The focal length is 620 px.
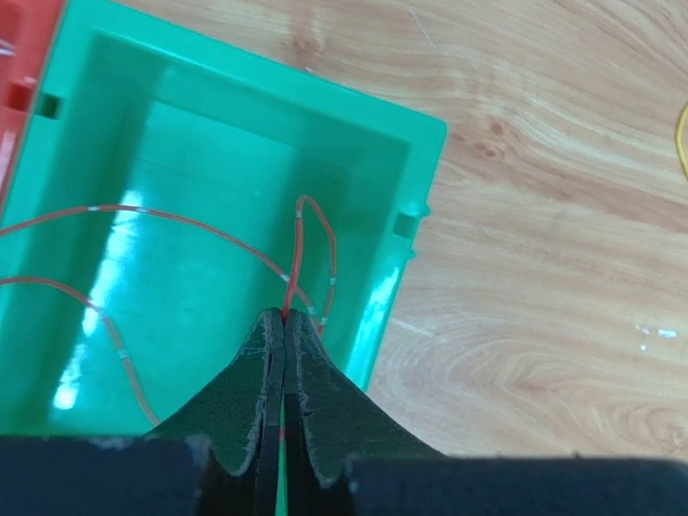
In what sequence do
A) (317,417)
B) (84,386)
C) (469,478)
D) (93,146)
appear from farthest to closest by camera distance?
(84,386) > (93,146) > (317,417) > (469,478)

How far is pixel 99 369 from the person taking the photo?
0.25 m

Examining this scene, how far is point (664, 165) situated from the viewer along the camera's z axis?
29.9 cm

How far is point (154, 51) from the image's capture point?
0.17m

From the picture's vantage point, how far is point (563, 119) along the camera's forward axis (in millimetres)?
288

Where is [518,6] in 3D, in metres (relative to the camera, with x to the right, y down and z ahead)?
(0.077, -0.113, 0.283)

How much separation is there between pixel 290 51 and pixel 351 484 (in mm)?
253

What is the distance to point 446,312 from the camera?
0.920 feet

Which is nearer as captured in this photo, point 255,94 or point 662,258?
point 255,94

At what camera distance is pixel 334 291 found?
22.0 cm

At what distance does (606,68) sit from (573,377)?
0.465ft

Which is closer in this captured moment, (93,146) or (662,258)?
(93,146)

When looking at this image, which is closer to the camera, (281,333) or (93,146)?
(281,333)

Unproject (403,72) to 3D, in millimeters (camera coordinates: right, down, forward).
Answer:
(25, -81, 273)

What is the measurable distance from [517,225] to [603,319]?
2.37 inches

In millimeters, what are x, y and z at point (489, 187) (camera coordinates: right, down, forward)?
(64, -32, 283)

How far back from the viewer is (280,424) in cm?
8.3

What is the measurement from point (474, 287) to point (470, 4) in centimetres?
12.6

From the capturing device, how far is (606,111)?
0.29 metres

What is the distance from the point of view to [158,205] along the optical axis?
252 millimetres

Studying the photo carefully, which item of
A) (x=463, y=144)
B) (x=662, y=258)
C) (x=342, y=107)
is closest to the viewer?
(x=342, y=107)

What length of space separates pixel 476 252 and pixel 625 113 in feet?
0.31

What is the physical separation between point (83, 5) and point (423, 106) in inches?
5.96
